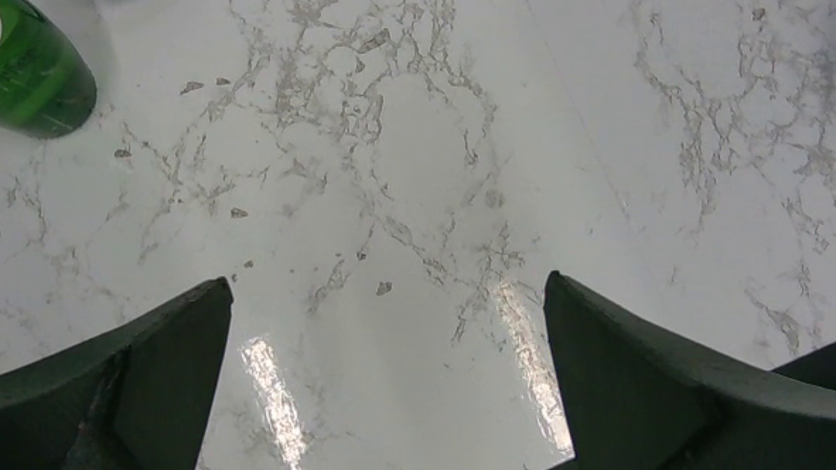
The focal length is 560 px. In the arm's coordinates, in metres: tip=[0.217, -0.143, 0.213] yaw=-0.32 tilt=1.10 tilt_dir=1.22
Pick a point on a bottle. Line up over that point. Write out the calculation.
Bottle: pixel (4, 64)
Where the gripper would land: (370, 323)
Gap right in the image ≈ -0.184 m
Gap up in the image ≈ 0.122 m
Image right, in the arm's axes = (cos(yaw), sin(yaw)) = (cos(-0.32), sin(-0.32)) = (0.949, -0.315)
Image up, in the arm's axes = (-sin(yaw), cos(yaw)) = (0.315, 0.949)
Move = gap right · image right + gap up · image up = -0.184 · (0.949, -0.315) + 0.122 · (0.315, 0.949) = (-0.136, 0.174) m
Goal = tip + move = (0.217, -0.143) + (-0.136, 0.174) = (0.081, 0.031) m
Distance to move = √((-0.136)² + 0.174²) = 0.221 m
Lined up to begin with (within 0.02 m)? 0.221 ≥ 0.02, so no
